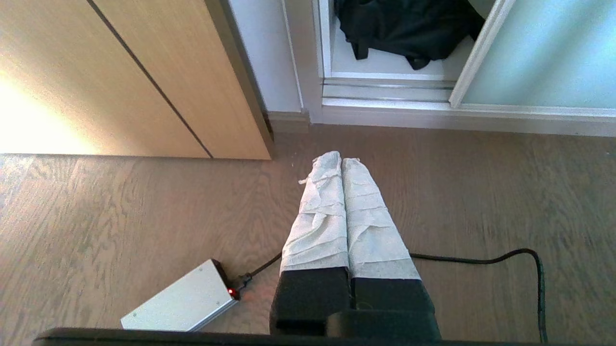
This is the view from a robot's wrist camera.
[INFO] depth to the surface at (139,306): 69.7 centimeters
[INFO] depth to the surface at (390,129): 84.5 centimeters
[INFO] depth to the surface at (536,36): 57.8 centimeters
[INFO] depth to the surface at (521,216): 71.8 centimeters
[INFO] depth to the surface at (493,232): 70.6 centimeters
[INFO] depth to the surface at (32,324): 69.2 centimeters
